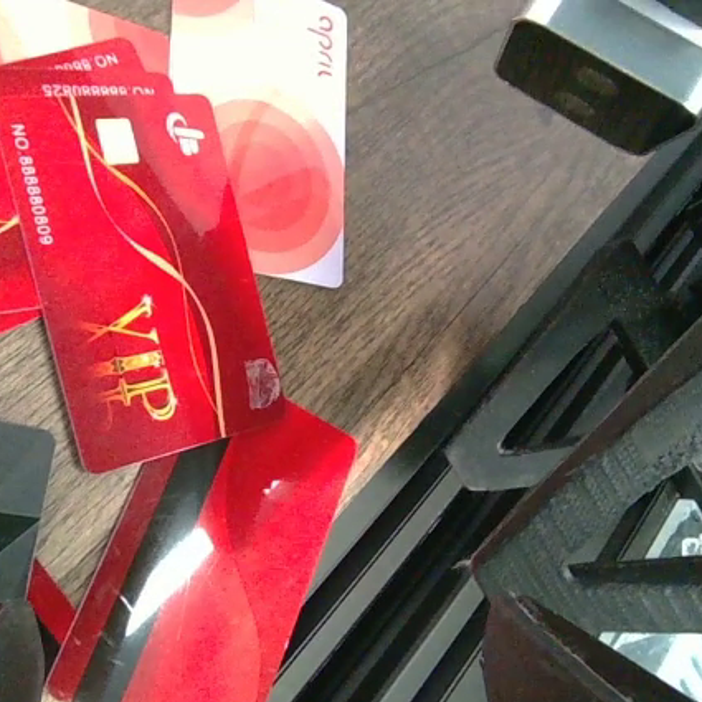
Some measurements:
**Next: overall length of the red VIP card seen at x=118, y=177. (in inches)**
3.4 in, roughly.

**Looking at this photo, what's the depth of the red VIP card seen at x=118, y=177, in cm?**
15.2 cm.

